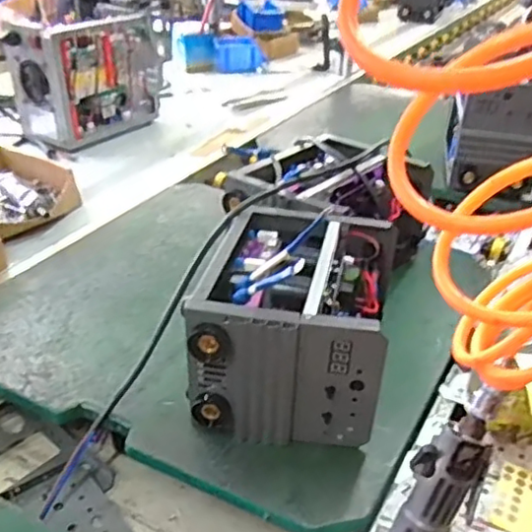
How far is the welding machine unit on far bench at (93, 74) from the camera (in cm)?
129.9
